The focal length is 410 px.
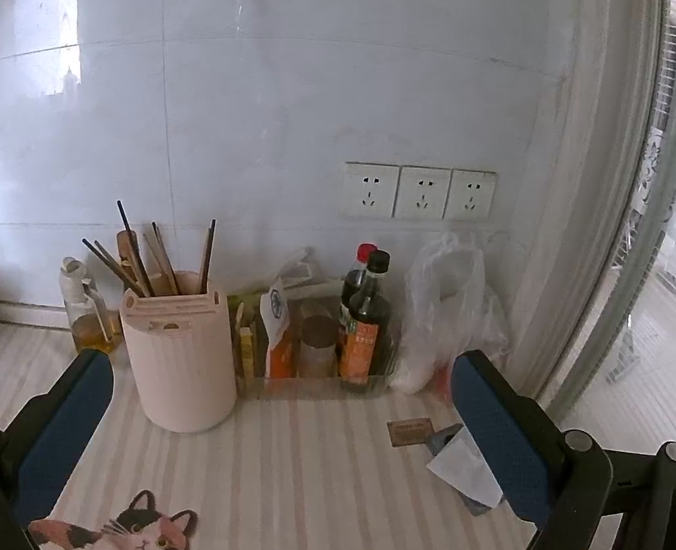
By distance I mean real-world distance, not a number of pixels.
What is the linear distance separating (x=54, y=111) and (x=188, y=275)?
0.329 metres

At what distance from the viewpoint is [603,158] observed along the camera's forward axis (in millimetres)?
495

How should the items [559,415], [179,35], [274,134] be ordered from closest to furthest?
[179,35], [274,134], [559,415]

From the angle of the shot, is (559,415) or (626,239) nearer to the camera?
(626,239)

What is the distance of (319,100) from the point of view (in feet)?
1.744

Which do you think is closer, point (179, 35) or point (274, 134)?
point (179, 35)

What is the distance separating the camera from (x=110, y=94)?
0.469 m

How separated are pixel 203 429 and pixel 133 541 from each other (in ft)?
0.694

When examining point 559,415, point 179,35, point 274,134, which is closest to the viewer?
point 179,35

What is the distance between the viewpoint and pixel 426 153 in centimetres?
60.2

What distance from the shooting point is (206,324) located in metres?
0.481

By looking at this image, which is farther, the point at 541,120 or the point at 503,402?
the point at 541,120

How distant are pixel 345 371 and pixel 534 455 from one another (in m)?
0.586

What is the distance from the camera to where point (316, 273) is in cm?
68.9

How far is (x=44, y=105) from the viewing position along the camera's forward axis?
1.482 feet

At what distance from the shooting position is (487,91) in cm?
55.6

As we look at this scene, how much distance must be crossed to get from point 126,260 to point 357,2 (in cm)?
51.2

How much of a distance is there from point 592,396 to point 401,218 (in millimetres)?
479

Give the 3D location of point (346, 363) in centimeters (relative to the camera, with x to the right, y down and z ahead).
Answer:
(1.6, 14.1, 64.1)

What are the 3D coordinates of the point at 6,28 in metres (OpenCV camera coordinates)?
(-0.480, -0.356, 0.365)

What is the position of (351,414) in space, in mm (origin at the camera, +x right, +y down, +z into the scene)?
(26, 227, 638)

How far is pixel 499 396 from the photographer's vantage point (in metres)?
0.093

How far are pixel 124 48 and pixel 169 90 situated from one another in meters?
0.092
